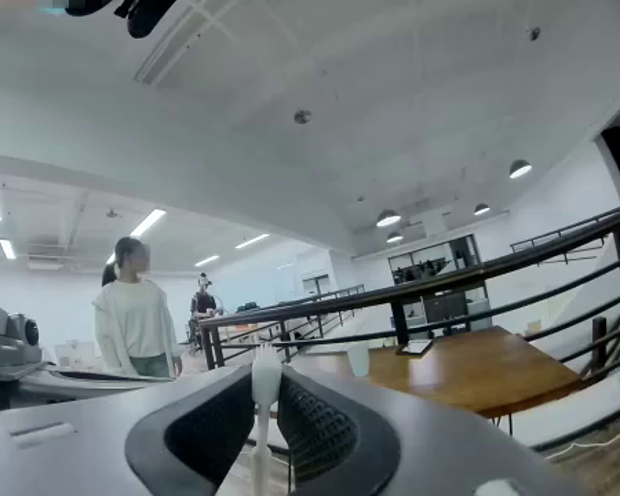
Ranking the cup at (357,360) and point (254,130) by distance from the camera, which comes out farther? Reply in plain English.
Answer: Point (254,130) is farther.
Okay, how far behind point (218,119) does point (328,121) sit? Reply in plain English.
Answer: The gap is 0.67 m.
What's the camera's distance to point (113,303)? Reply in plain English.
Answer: Close to 0.85 m.
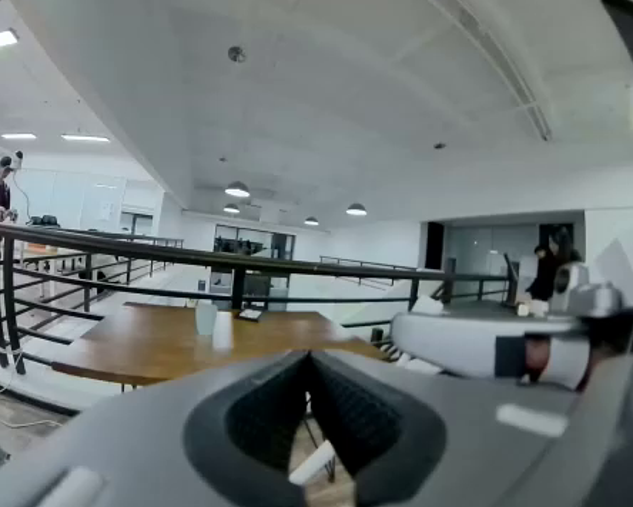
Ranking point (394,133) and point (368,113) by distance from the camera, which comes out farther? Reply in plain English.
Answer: Point (394,133) is farther.
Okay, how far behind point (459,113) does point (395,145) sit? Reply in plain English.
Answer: The gap is 1.31 m.
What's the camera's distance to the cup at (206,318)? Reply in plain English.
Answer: Close to 0.70 m.
